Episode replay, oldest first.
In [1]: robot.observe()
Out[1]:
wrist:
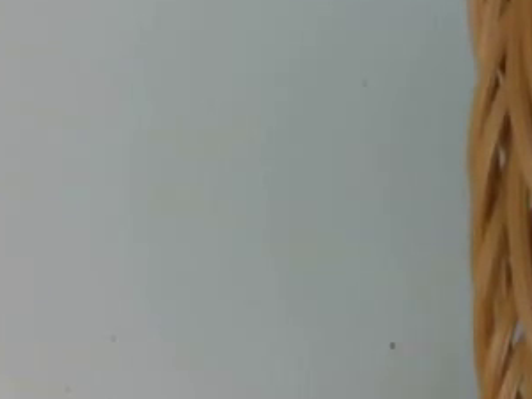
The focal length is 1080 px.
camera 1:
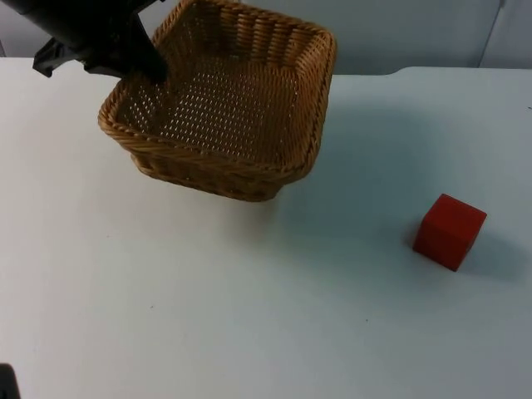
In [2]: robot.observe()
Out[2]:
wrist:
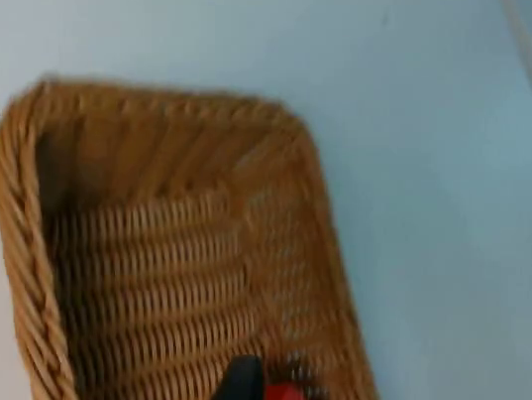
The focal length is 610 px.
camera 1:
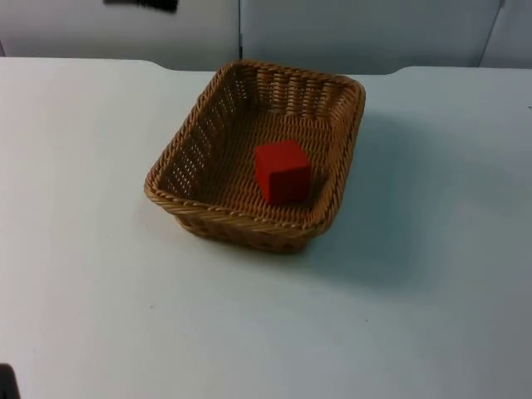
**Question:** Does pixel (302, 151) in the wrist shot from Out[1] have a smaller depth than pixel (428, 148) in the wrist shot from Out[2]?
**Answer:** yes

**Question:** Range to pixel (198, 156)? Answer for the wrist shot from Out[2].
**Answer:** ~37 centimetres

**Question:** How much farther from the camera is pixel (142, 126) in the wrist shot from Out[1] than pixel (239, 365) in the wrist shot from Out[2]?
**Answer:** 13 centimetres

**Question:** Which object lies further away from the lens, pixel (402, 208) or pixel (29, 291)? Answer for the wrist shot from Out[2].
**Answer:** pixel (402, 208)

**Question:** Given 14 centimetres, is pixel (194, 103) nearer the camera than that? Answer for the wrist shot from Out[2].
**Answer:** no

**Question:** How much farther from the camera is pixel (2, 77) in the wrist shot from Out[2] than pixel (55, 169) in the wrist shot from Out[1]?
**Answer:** 12 centimetres

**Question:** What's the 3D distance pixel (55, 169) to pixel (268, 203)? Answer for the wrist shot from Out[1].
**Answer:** ~4 centimetres

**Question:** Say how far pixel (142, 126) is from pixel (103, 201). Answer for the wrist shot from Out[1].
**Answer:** ~2 centimetres

